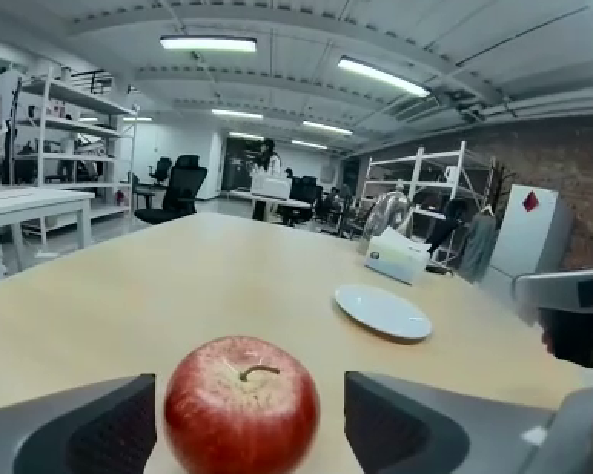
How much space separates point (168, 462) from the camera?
7.9 centimetres

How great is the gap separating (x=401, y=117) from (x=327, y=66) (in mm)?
1609

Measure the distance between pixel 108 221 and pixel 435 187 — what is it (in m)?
5.095

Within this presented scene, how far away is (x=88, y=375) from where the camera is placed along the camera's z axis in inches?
4.31

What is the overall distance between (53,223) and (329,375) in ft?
10.866

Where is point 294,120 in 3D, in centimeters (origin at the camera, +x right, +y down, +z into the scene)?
(1.3, -275.7, 532.7)

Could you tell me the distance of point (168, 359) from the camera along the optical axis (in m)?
0.157

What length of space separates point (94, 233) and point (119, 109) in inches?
78.23

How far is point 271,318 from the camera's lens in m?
0.265

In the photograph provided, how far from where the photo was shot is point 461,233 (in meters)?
2.905

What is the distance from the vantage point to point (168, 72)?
346.6cm

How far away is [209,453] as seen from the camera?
2.24 inches

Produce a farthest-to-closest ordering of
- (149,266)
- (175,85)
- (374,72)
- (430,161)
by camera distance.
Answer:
(175,85) > (430,161) > (374,72) > (149,266)

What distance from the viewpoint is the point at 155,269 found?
31.1 cm

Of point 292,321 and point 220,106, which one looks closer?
point 292,321

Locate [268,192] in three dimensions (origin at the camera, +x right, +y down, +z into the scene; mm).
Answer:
(-315, -514, 2645)

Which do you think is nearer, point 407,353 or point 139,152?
point 407,353

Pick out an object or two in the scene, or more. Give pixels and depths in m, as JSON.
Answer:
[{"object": "apple", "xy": [240, 413], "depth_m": 0.065}, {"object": "plate", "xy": [381, 312], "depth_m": 0.339}]
